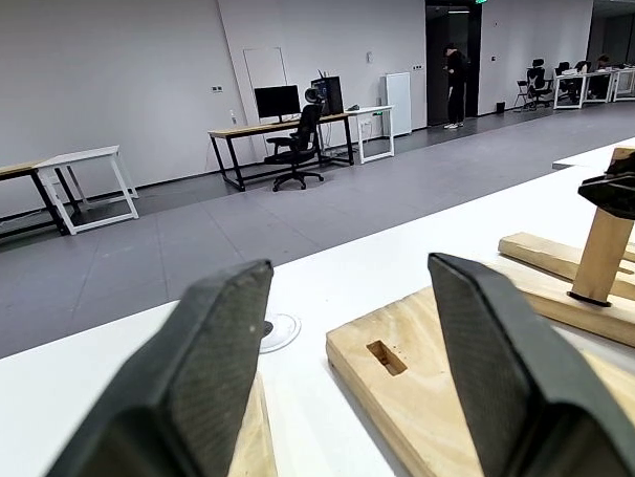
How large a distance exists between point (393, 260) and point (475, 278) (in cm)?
38.3

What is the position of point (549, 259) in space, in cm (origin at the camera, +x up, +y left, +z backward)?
(-2.4, -26.6, -35.6)

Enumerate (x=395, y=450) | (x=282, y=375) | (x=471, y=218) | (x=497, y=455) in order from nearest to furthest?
(x=497, y=455) < (x=395, y=450) < (x=282, y=375) < (x=471, y=218)

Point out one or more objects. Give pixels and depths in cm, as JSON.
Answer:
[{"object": "crossbar", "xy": [600, 247], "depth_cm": 26.4}]

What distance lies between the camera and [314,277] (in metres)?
0.43

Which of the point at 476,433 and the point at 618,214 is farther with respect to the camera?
the point at 618,214

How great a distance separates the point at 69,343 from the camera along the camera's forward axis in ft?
1.20

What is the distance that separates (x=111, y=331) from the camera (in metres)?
0.38

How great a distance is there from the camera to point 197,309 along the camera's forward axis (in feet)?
0.21

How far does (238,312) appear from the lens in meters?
0.07

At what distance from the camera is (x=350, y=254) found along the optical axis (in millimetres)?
473

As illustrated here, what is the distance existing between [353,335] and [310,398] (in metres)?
0.06

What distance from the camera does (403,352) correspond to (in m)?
0.24

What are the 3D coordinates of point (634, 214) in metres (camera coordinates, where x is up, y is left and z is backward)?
(0.018, -0.239, -0.231)

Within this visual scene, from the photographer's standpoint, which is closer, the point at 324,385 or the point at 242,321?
the point at 242,321

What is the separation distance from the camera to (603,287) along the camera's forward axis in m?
0.27

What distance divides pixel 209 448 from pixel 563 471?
0.203ft

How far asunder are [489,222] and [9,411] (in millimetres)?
633
